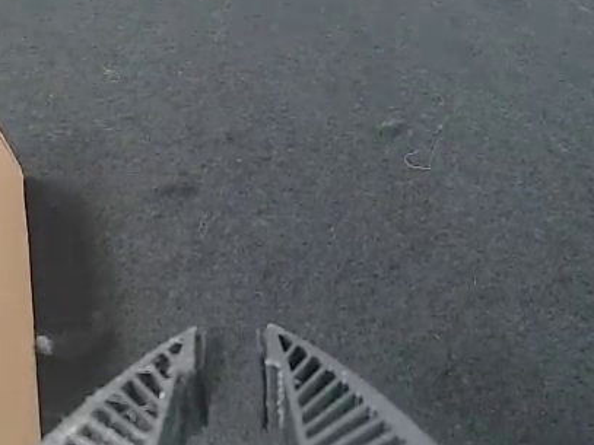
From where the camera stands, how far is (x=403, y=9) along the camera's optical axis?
1.033ft

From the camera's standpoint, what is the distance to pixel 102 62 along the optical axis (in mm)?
309

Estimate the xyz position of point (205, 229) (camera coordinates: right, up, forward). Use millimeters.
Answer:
(-34, -3, 246)

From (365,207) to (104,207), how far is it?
3.98 inches

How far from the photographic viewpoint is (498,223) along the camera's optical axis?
0.781 feet

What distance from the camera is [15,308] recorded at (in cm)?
20.9

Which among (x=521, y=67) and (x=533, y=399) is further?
(x=521, y=67)

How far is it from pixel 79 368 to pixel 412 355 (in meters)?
0.109

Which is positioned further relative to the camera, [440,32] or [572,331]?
[440,32]

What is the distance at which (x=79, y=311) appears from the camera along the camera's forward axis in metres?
0.229

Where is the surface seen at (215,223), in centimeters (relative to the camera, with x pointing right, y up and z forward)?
(-3.1, -0.1, 24.8)

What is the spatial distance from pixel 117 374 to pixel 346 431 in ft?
0.400

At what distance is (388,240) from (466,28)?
0.121 meters

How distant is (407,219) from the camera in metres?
0.242

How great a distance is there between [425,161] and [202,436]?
13.3 centimetres

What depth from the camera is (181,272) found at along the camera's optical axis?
0.236 meters

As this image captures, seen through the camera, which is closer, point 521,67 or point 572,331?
point 572,331

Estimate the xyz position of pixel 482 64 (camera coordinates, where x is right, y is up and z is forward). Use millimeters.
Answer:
(78, 66, 288)

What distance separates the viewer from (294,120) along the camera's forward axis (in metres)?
0.278

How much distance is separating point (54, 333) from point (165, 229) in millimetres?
55

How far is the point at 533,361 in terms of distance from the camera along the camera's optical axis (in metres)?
0.205
